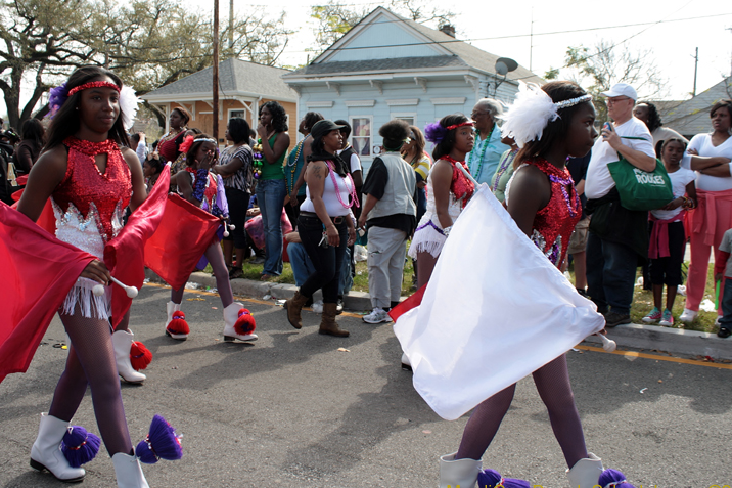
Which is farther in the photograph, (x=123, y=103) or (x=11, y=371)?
(x=123, y=103)

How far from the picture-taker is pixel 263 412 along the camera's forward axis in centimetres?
420

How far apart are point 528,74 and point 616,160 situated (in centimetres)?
2334

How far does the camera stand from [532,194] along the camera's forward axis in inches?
106

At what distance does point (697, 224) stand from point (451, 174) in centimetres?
334

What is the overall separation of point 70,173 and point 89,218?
25 centimetres

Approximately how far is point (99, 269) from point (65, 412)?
88 centimetres

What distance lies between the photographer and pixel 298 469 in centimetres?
341

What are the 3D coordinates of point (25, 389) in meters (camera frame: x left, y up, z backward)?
(2.54, -1.08, -4.59)

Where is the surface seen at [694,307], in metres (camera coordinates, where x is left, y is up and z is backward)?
(-3.34, -0.64, -6.29)

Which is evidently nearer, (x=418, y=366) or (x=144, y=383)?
(x=418, y=366)

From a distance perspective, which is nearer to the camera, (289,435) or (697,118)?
(289,435)

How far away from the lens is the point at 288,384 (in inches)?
188

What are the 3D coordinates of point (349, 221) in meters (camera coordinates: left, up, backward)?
(0.17, 0.23, -6.25)

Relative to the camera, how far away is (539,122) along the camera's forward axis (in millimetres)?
2793

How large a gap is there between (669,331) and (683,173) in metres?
1.74

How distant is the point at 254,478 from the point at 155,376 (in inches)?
77.2

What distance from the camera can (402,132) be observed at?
6.22 metres

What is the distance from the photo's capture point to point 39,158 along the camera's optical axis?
9.94ft

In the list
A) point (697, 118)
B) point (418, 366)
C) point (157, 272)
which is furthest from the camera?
point (697, 118)

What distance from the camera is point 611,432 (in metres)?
3.92

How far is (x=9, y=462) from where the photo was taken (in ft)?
11.3

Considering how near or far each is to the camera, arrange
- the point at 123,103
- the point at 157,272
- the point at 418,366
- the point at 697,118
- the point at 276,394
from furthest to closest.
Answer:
the point at 697,118 > the point at 157,272 > the point at 276,394 > the point at 123,103 > the point at 418,366
